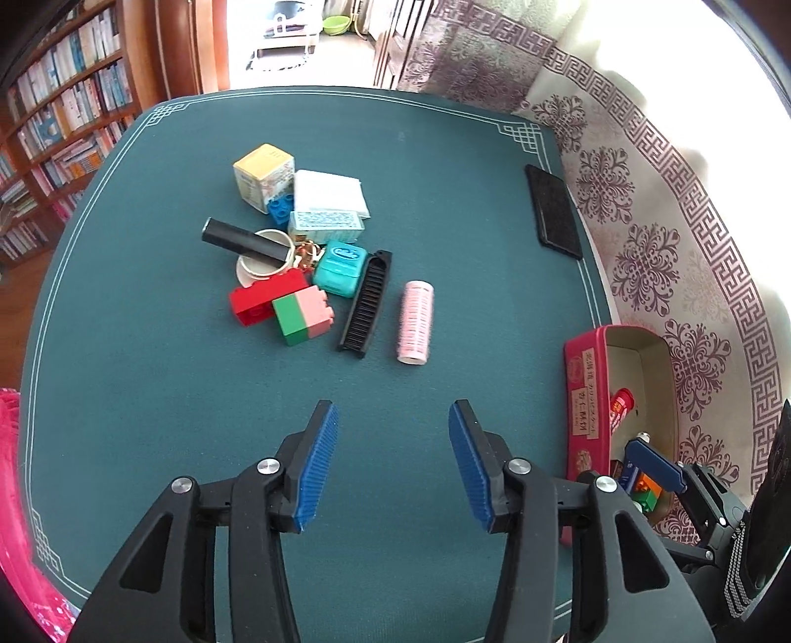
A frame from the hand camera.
To push the black phone off the farther of the photo's left and right edges, which side of it do I poke, right or left?
[1] left
[2] right
2
From the camera's angle, does the pink roller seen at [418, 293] head right if it's pushed away from the black phone?
[1] yes
[2] no
2
